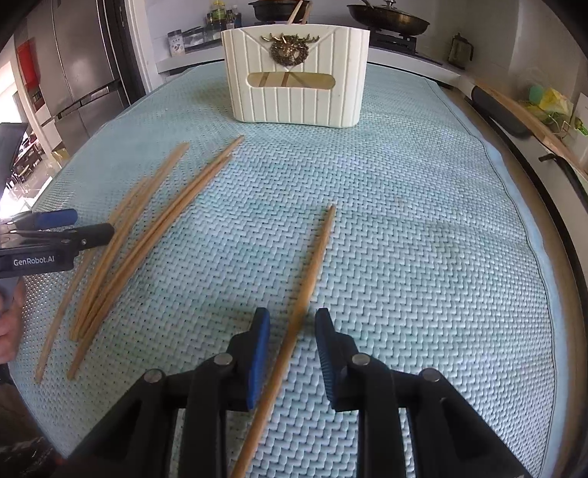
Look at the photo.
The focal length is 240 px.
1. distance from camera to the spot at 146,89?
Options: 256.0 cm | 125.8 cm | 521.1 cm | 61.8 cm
61.8 cm
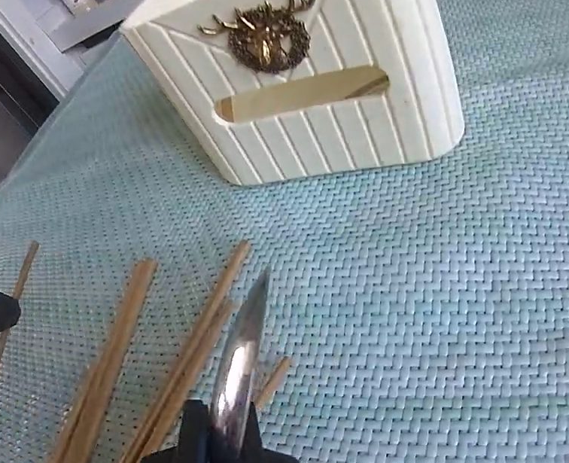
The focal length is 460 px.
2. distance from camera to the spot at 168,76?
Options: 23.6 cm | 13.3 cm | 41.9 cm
23.6 cm
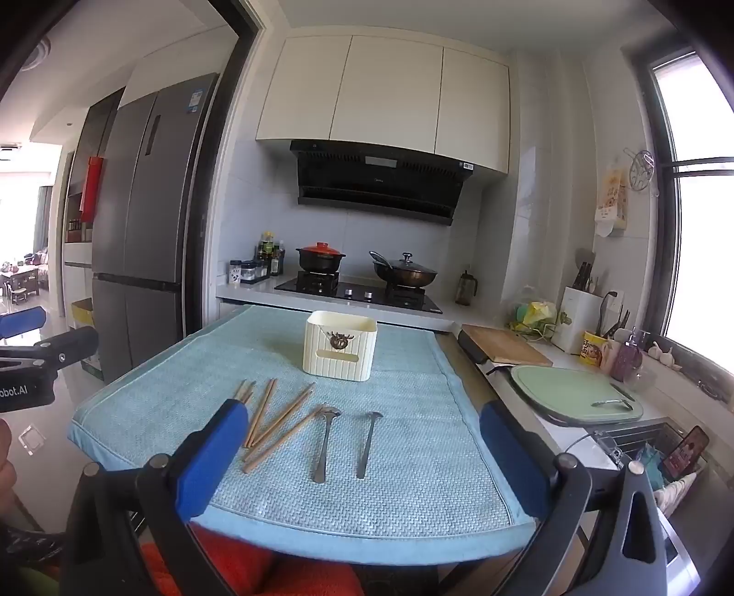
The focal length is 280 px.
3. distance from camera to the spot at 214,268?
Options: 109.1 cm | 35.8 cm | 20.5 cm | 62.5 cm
109.1 cm
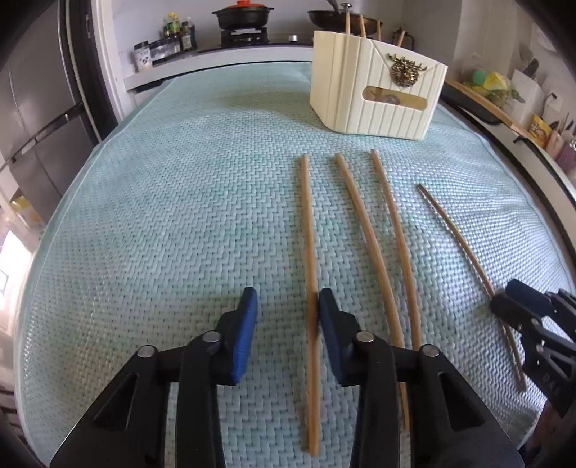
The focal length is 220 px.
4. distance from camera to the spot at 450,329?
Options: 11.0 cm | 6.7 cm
11.0 cm
